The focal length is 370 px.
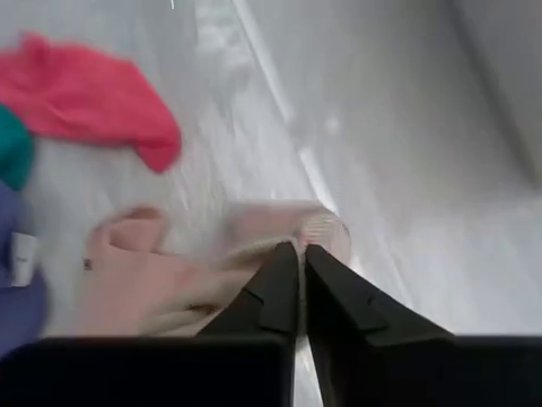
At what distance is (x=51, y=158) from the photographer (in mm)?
259

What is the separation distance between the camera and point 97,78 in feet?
0.844

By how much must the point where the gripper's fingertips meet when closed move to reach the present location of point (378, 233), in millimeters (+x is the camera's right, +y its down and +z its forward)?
(76, 5, 178)

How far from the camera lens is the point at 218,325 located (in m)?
0.061

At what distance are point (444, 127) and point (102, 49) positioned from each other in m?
0.275

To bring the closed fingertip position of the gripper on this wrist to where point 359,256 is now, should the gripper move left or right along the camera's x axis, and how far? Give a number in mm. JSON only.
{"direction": "right", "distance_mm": 60}

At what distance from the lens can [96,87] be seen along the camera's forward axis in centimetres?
25.6

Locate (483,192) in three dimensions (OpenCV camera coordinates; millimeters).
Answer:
(174, -9, 302)

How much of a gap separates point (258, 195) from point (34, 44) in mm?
191

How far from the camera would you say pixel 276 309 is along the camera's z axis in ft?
0.220

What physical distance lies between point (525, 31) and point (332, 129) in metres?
0.140

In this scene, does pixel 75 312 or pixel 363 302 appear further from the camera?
pixel 75 312

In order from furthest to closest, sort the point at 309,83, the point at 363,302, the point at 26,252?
1. the point at 309,83
2. the point at 26,252
3. the point at 363,302

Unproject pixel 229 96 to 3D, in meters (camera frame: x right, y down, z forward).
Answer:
(-0.032, -0.082, 0.280)

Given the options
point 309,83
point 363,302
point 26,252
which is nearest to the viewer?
point 363,302

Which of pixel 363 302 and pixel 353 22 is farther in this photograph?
pixel 353 22

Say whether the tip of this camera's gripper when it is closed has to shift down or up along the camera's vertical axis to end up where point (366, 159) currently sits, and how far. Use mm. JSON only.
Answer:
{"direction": "up", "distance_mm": 52}

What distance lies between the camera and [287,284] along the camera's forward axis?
78 mm

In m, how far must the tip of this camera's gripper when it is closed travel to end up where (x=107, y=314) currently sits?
0.180

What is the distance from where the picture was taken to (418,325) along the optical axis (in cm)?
6.1

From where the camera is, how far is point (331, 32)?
0.967ft

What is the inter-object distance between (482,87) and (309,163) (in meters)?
0.162

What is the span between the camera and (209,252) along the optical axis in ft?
0.876

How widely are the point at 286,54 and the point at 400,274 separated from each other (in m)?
0.194

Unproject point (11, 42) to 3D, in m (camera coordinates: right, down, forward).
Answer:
(-0.191, -0.118, 0.262)

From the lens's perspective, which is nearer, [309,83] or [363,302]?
[363,302]

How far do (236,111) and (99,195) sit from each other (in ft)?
0.387
